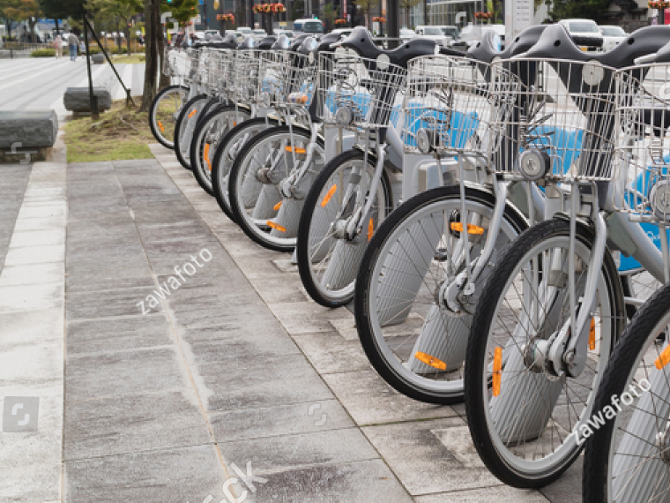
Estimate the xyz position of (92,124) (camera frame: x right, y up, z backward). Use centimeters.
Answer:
(-356, 185, -1808)

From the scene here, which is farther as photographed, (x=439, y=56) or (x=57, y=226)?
(x=57, y=226)

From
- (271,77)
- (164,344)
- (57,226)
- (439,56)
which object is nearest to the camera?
(439,56)

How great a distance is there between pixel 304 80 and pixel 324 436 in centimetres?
306

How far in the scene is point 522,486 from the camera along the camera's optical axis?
139 inches

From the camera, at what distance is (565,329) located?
3.49 metres

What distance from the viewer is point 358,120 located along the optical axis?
5.96 metres

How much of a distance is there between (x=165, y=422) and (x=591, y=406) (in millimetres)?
2203

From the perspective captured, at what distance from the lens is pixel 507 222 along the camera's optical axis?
4.11 metres

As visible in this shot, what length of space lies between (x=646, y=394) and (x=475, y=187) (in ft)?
4.97

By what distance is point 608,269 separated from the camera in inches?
141

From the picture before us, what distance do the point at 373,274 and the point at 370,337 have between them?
0.23m

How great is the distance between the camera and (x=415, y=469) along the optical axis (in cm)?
383

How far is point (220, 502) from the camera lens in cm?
365

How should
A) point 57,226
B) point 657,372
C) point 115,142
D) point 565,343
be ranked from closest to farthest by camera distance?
point 657,372
point 565,343
point 57,226
point 115,142

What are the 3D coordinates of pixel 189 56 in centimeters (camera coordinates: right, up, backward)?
(-139, 189, -1184)

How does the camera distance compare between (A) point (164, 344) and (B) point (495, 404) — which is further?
(A) point (164, 344)

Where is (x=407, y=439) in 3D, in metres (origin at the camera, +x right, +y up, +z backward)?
(0.25, -0.66, -4.12)

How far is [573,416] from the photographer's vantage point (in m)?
4.06

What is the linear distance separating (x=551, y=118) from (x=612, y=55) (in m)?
0.29

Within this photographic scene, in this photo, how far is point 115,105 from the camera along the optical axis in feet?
72.0

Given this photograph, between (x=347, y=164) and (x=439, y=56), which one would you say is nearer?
(x=439, y=56)

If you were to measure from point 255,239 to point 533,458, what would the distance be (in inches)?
157
